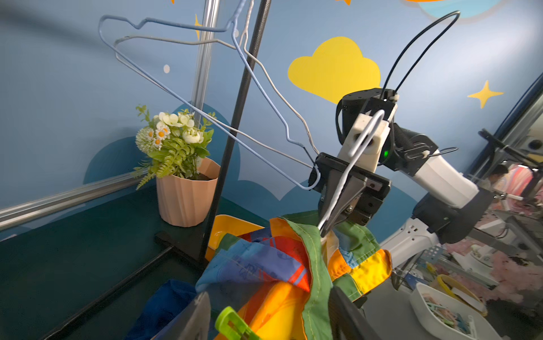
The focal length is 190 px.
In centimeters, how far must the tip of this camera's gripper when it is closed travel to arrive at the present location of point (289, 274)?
5.9

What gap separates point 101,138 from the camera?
517mm

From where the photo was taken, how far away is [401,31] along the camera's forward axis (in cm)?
54.7

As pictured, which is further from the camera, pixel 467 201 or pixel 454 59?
pixel 454 59

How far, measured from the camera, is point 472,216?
1.226ft

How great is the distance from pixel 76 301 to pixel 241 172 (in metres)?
0.579

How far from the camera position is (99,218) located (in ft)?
1.691

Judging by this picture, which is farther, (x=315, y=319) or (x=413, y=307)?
(x=413, y=307)

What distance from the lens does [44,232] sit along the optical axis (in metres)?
0.434

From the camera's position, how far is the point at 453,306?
71.6 cm

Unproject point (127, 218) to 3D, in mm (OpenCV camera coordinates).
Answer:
(-405, 93, 549)

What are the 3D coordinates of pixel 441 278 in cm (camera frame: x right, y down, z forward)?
(78.6, 40.0, 85.6)

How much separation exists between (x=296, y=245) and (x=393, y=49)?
67.3cm

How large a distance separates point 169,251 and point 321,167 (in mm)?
445

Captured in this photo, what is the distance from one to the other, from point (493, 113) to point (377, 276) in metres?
0.640

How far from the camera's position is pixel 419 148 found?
1.021ft

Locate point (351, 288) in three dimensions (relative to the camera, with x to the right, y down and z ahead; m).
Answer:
(0.119, 0.140, 0.271)

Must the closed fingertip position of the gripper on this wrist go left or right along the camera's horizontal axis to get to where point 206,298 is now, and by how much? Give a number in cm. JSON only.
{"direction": "left", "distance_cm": 2.8}

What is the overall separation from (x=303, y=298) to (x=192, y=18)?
30.56 inches

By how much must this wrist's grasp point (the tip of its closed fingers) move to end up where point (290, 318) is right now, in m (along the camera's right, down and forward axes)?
(0.017, 0.046, 0.049)

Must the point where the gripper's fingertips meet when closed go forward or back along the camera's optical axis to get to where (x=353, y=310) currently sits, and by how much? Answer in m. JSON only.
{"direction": "back", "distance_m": 0.020}

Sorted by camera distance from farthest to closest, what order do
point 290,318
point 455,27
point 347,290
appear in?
point 455,27, point 347,290, point 290,318

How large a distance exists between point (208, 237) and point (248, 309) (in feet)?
1.107

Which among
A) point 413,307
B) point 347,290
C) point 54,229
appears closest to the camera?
point 347,290

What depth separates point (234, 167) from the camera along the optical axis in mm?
816

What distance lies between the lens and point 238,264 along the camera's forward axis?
0.176 m
